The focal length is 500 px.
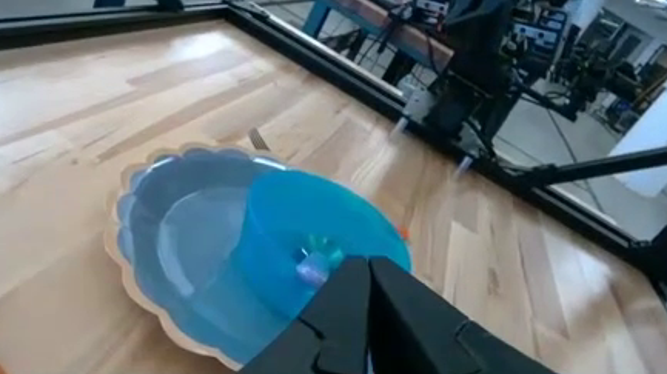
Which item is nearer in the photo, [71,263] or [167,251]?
[71,263]

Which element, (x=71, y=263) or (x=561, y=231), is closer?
(x=71, y=263)

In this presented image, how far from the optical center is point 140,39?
1.802 ft

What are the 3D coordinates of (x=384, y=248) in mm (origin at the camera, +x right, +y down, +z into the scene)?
(33, 40, 325)

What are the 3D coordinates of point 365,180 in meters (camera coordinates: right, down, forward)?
(0.034, -0.006, 0.528)

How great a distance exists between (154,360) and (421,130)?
1.816 feet

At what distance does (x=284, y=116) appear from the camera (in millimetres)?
565

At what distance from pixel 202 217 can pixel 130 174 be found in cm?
5.7

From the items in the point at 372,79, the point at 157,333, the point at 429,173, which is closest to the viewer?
the point at 157,333

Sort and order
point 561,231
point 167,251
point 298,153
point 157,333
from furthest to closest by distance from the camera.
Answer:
point 561,231 → point 298,153 → point 167,251 → point 157,333

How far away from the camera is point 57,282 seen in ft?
0.83

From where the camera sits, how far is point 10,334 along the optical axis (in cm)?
21.9

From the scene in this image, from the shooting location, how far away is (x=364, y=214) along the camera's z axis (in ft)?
1.10

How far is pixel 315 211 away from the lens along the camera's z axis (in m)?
0.34

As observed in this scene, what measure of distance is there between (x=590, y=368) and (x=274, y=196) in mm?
318

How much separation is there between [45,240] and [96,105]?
0.17 meters

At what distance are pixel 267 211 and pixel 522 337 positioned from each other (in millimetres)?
251

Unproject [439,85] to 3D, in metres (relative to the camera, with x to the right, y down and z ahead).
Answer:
(0.156, -0.150, 0.740)

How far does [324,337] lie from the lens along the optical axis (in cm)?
6.8

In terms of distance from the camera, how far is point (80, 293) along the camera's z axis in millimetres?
254

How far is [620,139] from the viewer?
4.30m

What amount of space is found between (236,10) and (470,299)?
1.842 ft

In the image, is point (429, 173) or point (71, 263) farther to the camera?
point (429, 173)
